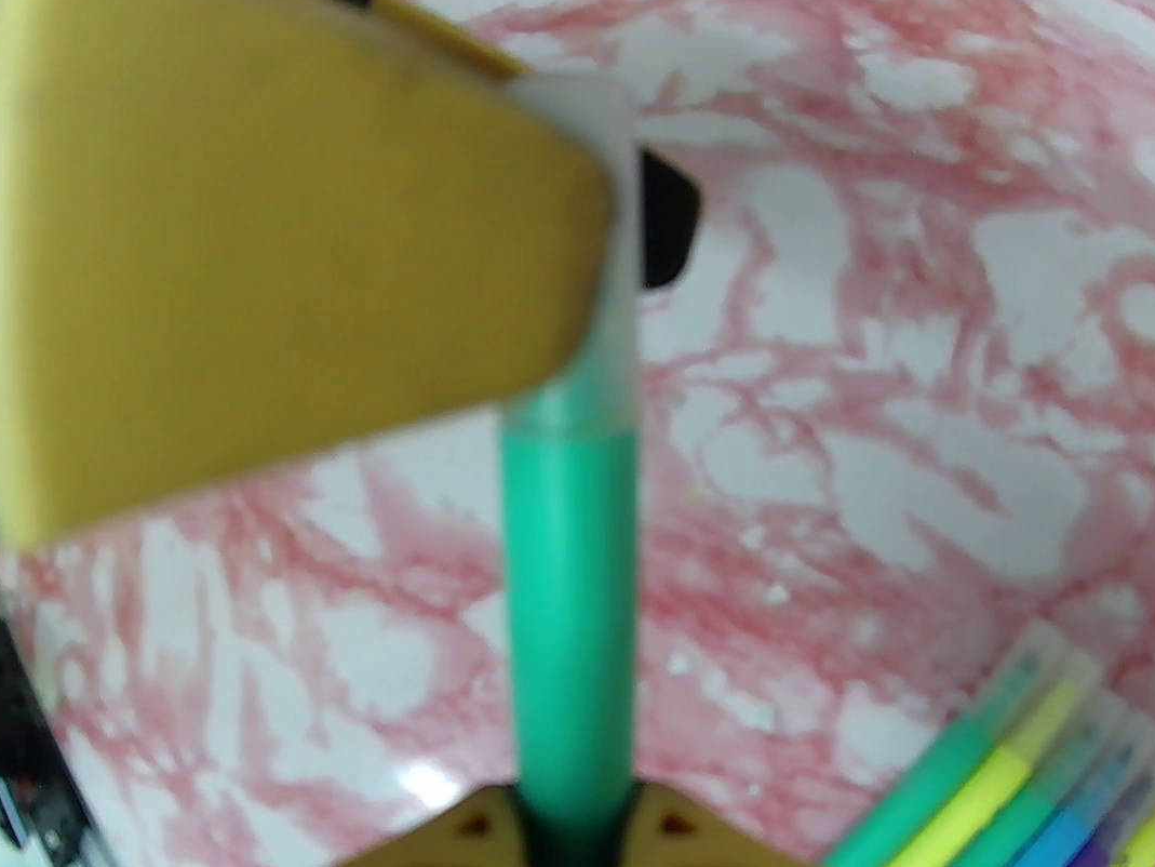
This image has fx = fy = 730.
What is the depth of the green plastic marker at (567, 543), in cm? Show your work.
Physical size ~ 1.3 cm
Edge pixels: (505, 543), (635, 544)
Apparent size = sqrt((635 - 505)**2 + (544 - 543)**2) = 130 px
Distance = focal length * physical size / apparent size = 730 * 1.3 / 130 = 7.3 cm
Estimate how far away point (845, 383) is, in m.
0.220
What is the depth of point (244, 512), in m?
0.306
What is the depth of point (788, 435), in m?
0.222
